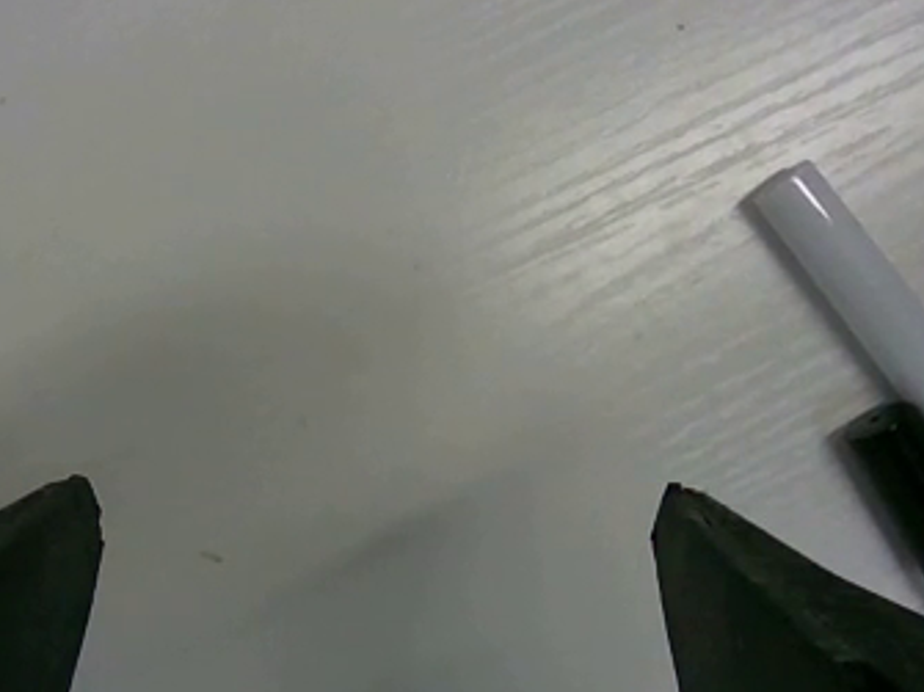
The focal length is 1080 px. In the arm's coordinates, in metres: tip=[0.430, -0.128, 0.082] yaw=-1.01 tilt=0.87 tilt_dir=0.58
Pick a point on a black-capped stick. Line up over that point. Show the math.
Black-capped stick: at (922, 497)
Where the gripper would land: (401, 465)
Error right in the image ~ 0.102 m
Error up in the image ~ -0.007 m
Image right, in the arm's axes = (cos(yaw), sin(yaw)) = (cos(-1.01), sin(-1.01)) = (0.532, -0.847)
Image up, in the arm's axes = (-sin(yaw), cos(yaw)) = (0.847, 0.532)
Move = error right * image right + error up * image up = 0.102 * (0.532, -0.847) + (-0.007) * (0.847, 0.532) = (0.048, -0.090) m
Goal = tip + move = (0.430, -0.128) + (0.048, -0.090) = (0.478, -0.218) m
Distance to move = sqrt(0.048**2 + (-0.090)**2) = 0.102 m
Already lined up (within 0.02 m)? 0.102 >= 0.02, so no
